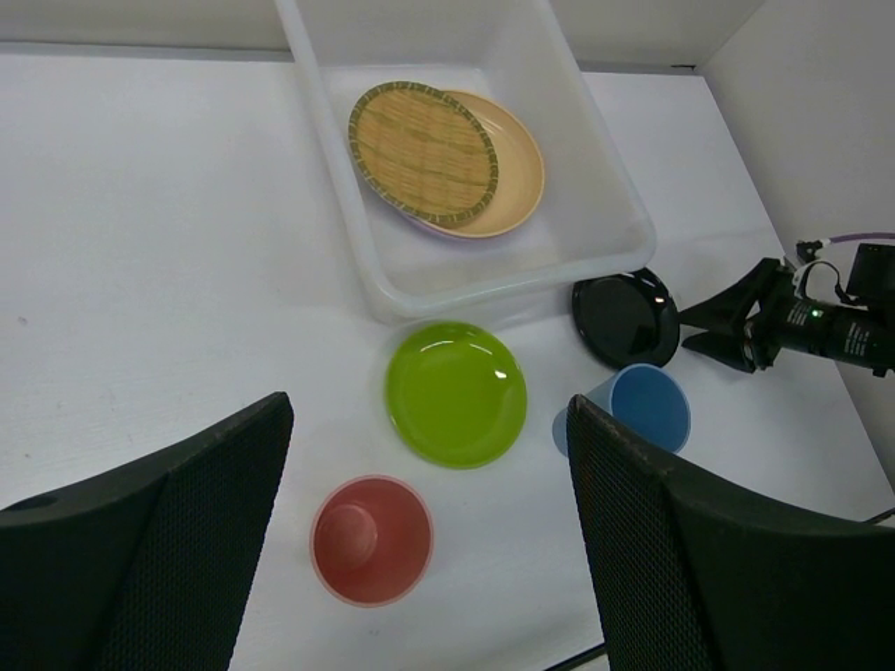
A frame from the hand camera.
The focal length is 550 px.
Prompt: For a robot that picked up the blue cup at pixel (641, 394), which way would it carry it to reach the red cup at pixel (371, 531), left or right in the frame?
1. right
2. left
Response: 2

Prompt: Given the lime green plate at pixel (455, 385), is the blue cup at pixel (641, 394) left or right of it in the image?
1. right
2. left
Response: 1

Prompt: To bring the red cup at pixel (371, 531) over to the lime green plate at pixel (455, 385), does the robot need to move it down or up in the image?
1. up
2. down
Response: 1

Prompt: Image-space vertical direction needed to move the blue cup at pixel (641, 394) onto the red cup at pixel (371, 531): up or down?
1. up
2. down
Response: 2

